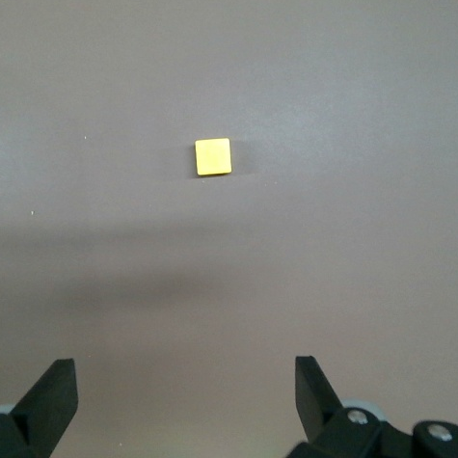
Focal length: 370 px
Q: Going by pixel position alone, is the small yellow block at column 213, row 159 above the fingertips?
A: Yes.
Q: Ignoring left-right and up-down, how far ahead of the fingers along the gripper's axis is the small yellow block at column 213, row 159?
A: About 404mm, forward only.
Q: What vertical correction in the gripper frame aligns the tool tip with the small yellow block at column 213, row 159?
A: Move 115mm up.
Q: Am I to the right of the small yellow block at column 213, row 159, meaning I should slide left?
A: no
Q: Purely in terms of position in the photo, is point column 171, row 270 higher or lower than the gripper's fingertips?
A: Point column 171, row 270 is higher in the photo.
